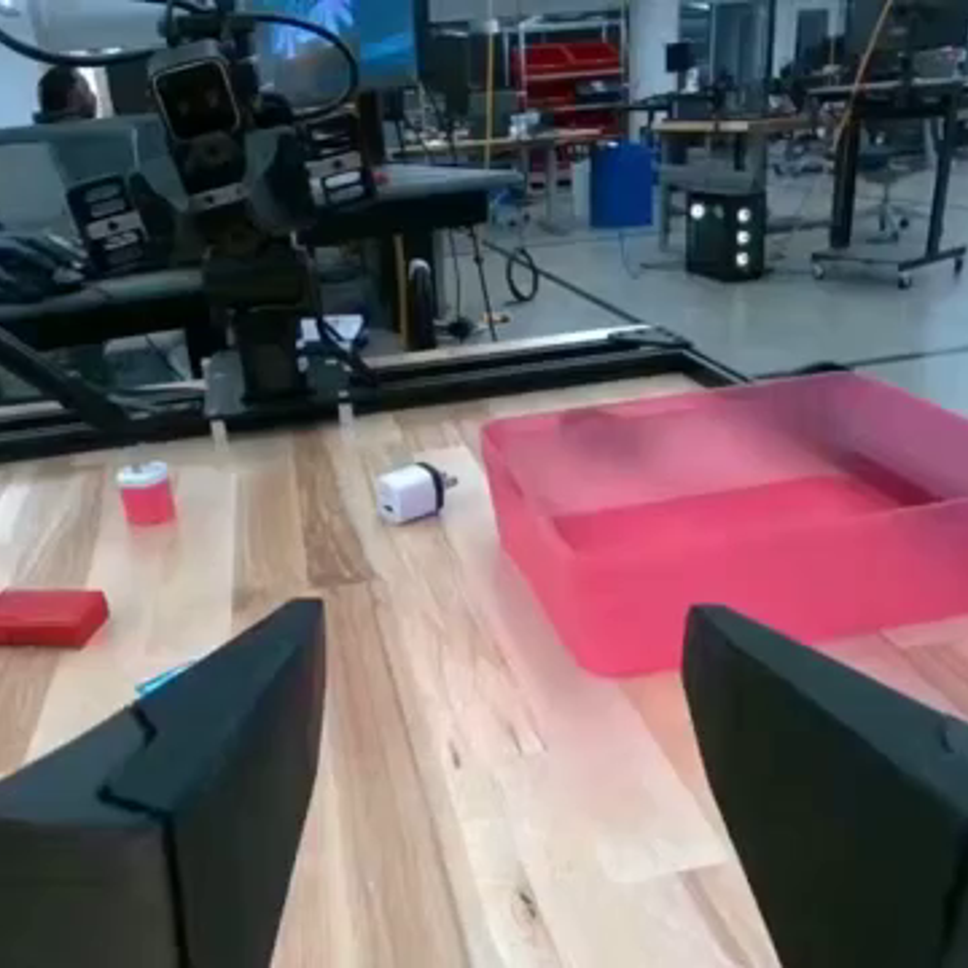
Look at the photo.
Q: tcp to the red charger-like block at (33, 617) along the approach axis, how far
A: 31.0 cm
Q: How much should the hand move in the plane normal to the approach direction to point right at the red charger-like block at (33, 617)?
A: 21.9 cm left / 17.0 cm down
